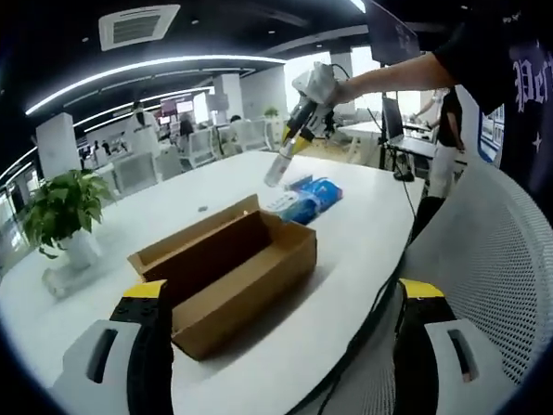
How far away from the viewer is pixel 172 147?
2698 mm

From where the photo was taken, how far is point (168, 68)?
3600 millimetres

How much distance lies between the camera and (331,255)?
0.403 meters

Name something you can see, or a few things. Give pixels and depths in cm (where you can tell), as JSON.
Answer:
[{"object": "white table", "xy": [346, 263], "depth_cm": 37.7}, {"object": "open shoe box", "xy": [229, 276], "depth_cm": 37.8}, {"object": "potted plant", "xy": [64, 212]}]

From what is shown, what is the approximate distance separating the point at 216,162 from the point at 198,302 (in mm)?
1062

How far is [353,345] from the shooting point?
22.1 centimetres

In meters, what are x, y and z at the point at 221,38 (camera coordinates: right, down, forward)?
(-1.291, -3.811, 3.106)

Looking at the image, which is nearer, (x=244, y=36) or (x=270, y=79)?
(x=244, y=36)

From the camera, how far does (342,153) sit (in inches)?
152.74

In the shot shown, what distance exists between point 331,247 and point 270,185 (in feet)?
0.659

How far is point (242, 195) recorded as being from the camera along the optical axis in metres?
0.726

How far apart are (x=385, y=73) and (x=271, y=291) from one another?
45.9 cm

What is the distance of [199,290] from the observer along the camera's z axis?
0.348 meters

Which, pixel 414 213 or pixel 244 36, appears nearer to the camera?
pixel 414 213

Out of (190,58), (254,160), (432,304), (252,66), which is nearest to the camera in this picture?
(432,304)

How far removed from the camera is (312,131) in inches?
14.76

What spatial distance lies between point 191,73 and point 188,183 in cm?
579.1

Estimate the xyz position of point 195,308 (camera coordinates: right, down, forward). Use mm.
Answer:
(-150, 188, 307)
